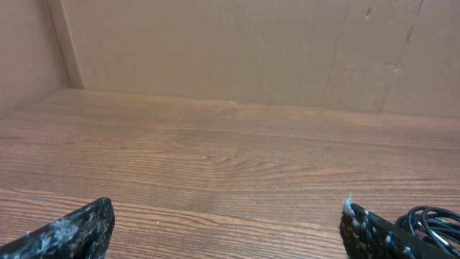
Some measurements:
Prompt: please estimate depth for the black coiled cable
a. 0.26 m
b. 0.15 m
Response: a

